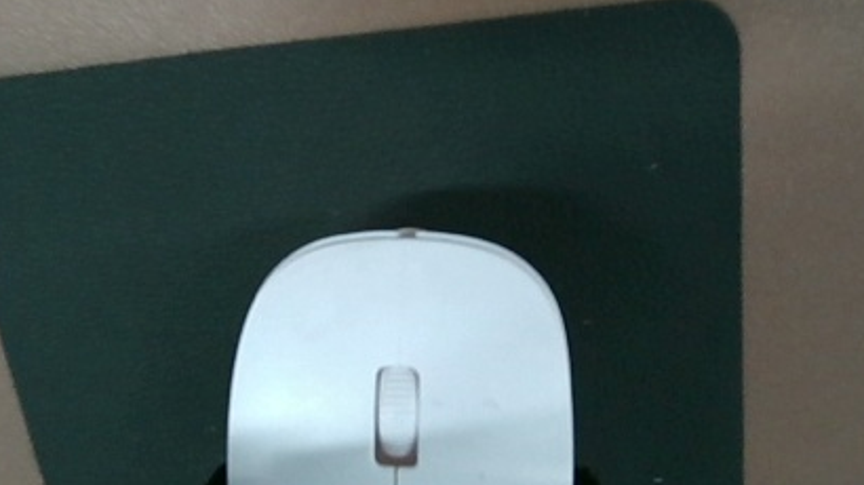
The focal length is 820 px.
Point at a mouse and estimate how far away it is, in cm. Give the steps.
Location: (399, 443)
Edges: (228, 476), (572, 476)
Span in pixels = 572 - 228 = 344 px
Real span ~ 5.6 cm
Distance = focal length * real span / span in pixels = 820 * 5.6 / 344 = 13.3 cm
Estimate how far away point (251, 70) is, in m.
0.163
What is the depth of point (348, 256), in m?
0.132
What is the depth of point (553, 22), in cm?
15.9
